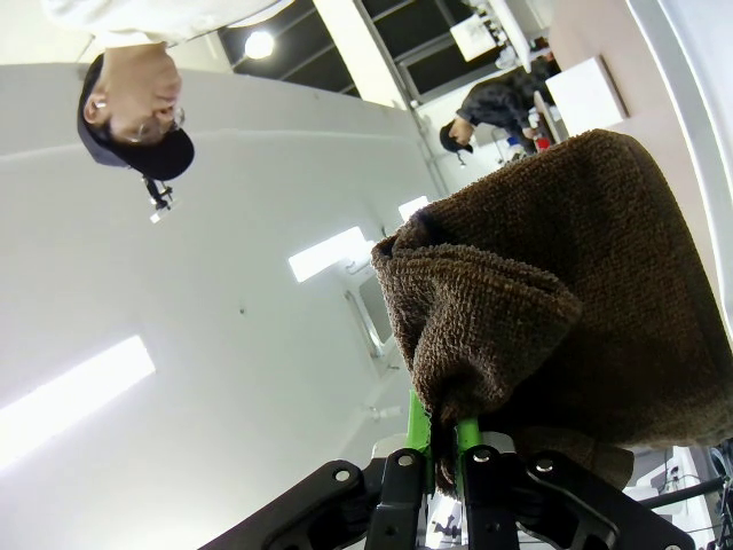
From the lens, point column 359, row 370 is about 114.2 inches away.
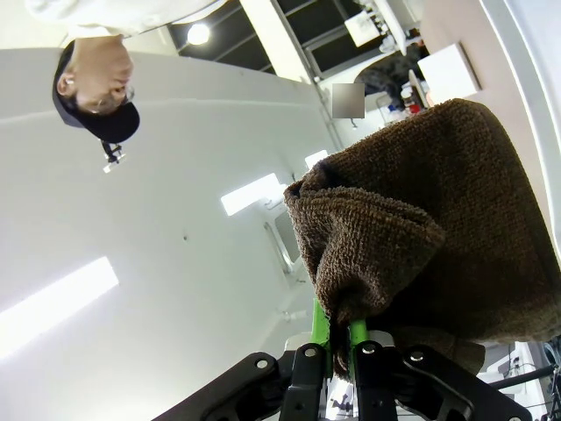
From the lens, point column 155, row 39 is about 217.5 inches away.
